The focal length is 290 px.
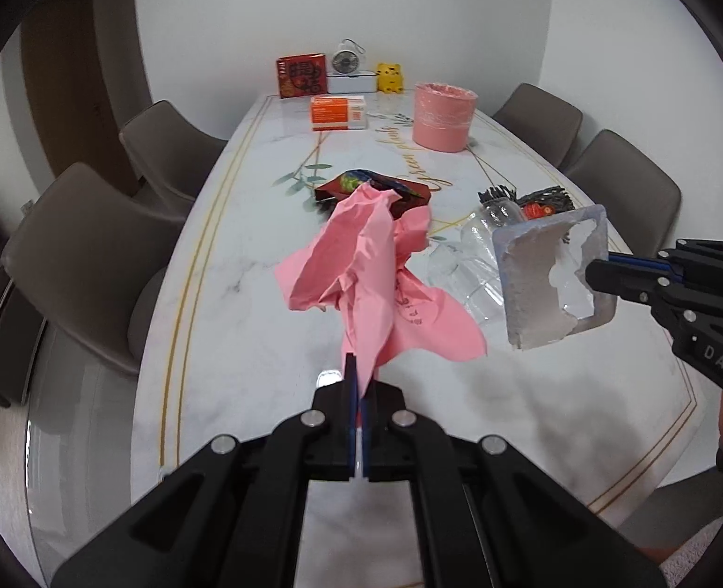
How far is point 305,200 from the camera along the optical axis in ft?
1.352

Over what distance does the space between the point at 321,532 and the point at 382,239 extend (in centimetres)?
21.6

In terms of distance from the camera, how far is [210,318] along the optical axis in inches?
11.08

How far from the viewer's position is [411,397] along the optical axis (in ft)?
0.778

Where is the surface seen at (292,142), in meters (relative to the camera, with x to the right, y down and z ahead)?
(-0.152, -0.335, 0.557)

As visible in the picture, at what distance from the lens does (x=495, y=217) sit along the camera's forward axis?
271 mm

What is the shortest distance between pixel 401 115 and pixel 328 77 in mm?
373

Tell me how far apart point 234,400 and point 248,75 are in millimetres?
1137

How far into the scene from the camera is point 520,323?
0.475 ft

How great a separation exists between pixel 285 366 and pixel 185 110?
3.926 feet

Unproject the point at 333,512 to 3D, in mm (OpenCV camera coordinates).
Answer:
(-21, 170, 175)

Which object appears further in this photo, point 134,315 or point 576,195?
point 134,315

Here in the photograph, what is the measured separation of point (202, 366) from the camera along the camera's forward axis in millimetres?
247

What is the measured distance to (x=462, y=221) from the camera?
38.7 centimetres

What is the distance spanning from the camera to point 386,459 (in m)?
0.068

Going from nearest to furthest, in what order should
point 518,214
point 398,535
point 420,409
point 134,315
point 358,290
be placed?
point 358,290 < point 398,535 < point 420,409 < point 518,214 < point 134,315

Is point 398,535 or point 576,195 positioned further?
point 576,195

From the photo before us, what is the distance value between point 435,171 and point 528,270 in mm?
405

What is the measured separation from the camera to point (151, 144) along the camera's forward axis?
0.628m

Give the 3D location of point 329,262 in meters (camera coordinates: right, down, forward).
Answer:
(-0.013, -0.013, 0.120)

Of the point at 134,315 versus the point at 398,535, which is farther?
the point at 134,315

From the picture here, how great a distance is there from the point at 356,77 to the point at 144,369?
1052 mm

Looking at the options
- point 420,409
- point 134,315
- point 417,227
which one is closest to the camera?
point 417,227
